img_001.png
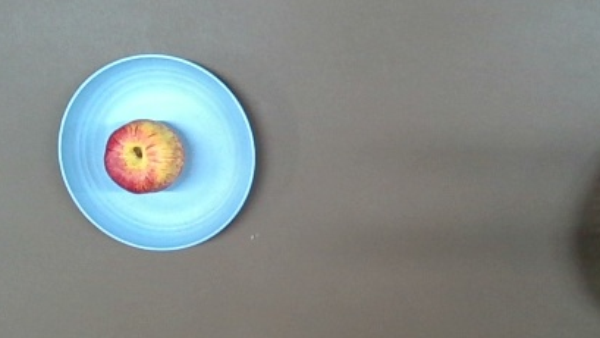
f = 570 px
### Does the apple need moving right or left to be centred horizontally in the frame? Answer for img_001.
right

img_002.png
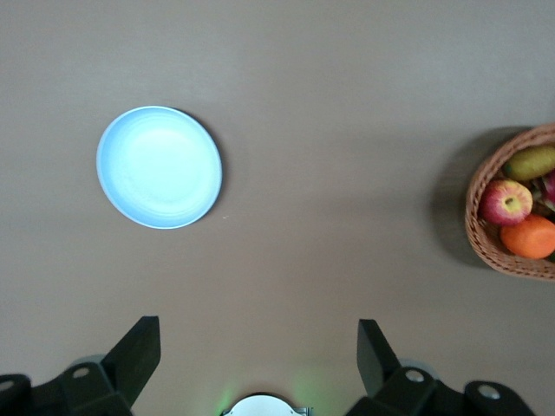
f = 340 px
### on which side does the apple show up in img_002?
right

